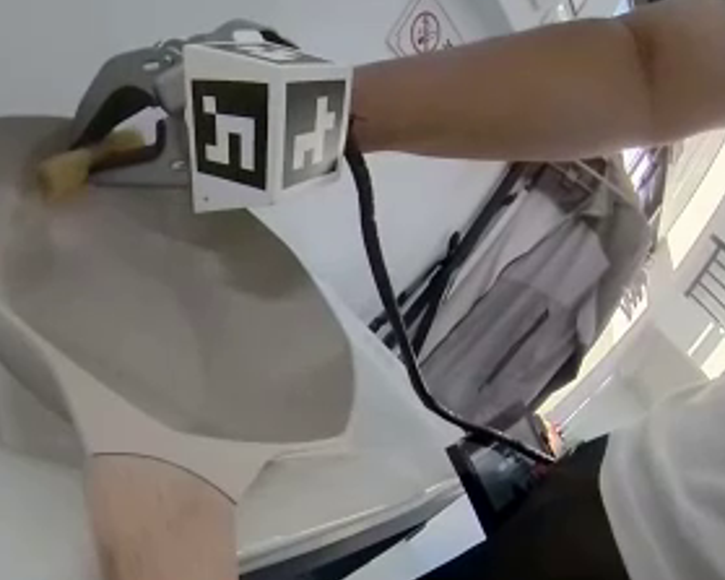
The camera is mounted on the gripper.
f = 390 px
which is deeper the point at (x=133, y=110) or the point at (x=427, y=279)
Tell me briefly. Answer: It would be the point at (x=427, y=279).
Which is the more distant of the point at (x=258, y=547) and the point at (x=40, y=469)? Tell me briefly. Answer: The point at (x=258, y=547), I'd say.
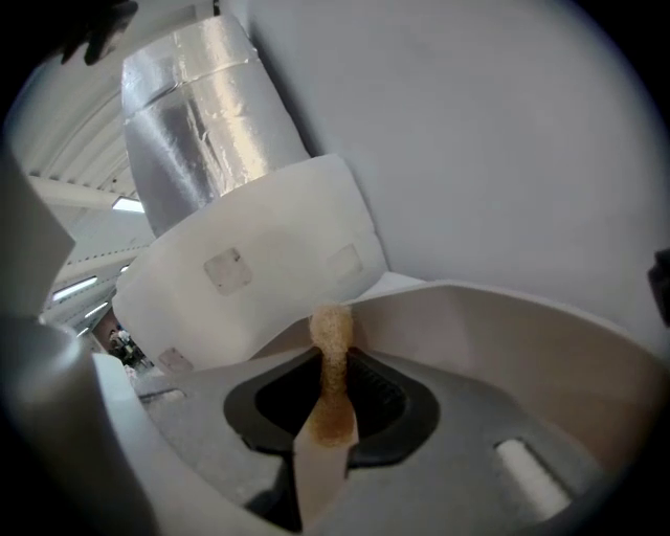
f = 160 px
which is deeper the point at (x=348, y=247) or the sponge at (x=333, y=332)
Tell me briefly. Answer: It would be the point at (x=348, y=247).
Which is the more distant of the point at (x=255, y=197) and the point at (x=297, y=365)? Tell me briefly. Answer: The point at (x=255, y=197), I'd say.
